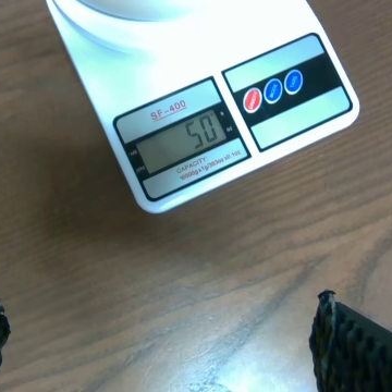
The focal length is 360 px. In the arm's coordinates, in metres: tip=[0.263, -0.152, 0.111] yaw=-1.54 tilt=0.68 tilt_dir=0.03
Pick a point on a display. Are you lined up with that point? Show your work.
Display: pixel (185, 141)
Going straight down, the gripper lands at: (158, 296)
Gap right in the image ≈ 0.015 m
Gap up in the image ≈ 0.090 m
Image right, in the arm's axes = (cos(yaw), sin(yaw)) = (cos(-1.54), sin(-1.54)) = (0.031, -1.000)
Image up, in the arm's axes = (-sin(yaw), cos(yaw)) = (1.000, 0.031)
Move = gap right · image right + gap up · image up = 0.015 · (0.031, -1.000) + 0.090 · (1.000, 0.031) = (0.090, -0.012) m
New position = tip + move = (0.263, -0.152) + (0.090, -0.012) = (0.353, -0.164) m
Length of the move = √(0.090² + (-0.012)²) = 0.091 m
Lined up (within 0.02 m)? 0.091 ≥ 0.02, so no
